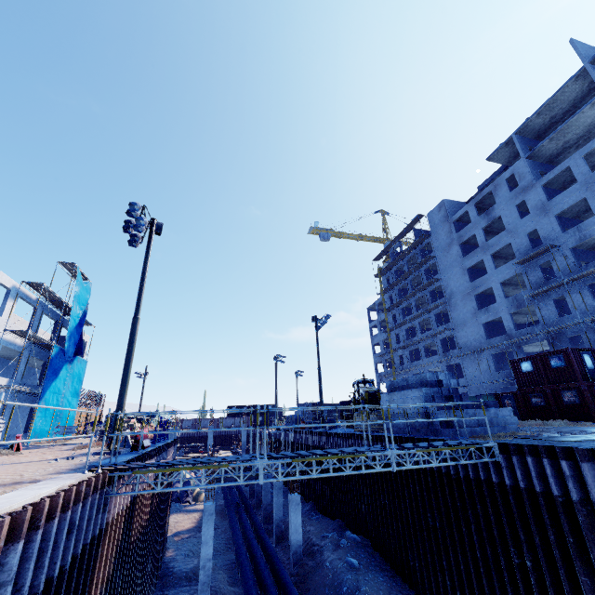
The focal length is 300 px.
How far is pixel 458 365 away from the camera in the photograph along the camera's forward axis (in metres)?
45.3

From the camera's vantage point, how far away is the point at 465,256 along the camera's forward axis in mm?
43281

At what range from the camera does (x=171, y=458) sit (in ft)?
65.4

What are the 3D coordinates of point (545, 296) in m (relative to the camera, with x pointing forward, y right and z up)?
(31.45, 26.19, 0.15)

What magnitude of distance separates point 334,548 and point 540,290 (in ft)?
100

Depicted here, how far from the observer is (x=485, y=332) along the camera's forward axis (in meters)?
38.3

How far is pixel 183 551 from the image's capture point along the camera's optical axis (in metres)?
20.5

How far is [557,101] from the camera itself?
3272cm

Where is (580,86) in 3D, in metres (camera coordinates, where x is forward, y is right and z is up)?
(31.30, 29.78, 22.15)

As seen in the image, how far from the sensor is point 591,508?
25.1 ft

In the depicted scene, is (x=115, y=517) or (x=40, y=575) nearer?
(x=40, y=575)

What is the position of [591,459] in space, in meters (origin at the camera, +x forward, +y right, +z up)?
(7.69, 7.61, -4.19)

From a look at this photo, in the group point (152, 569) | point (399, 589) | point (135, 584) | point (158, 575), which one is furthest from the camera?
point (158, 575)

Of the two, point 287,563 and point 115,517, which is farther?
point 287,563

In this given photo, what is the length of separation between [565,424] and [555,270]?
753 inches

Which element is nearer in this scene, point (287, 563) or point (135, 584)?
point (135, 584)

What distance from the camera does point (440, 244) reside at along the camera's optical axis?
47062 millimetres

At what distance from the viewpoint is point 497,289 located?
3681cm

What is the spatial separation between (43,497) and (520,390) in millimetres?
31226

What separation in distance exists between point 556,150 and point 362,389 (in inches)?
1387

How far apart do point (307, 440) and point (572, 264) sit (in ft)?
103

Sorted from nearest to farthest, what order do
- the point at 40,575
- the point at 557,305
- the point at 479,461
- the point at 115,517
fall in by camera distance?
the point at 40,575 → the point at 115,517 → the point at 479,461 → the point at 557,305

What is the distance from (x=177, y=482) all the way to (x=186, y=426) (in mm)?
33059
